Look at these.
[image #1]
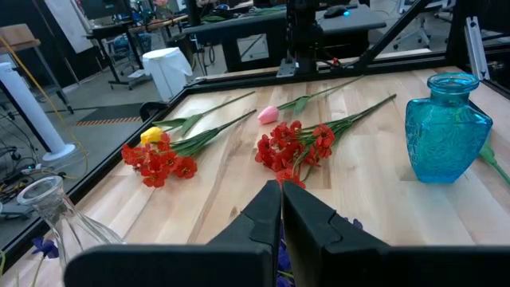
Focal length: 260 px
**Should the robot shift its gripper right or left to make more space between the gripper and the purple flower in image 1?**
right

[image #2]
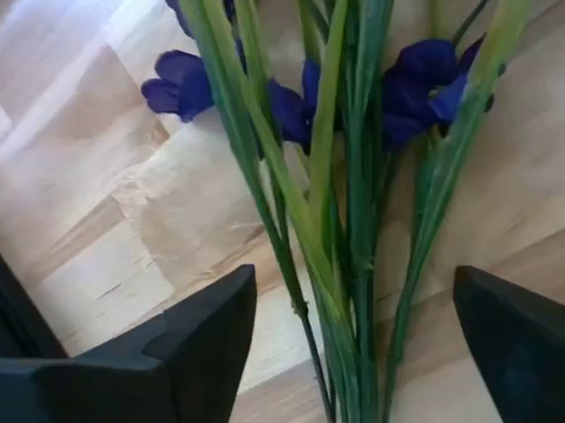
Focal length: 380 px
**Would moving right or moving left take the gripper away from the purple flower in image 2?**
left

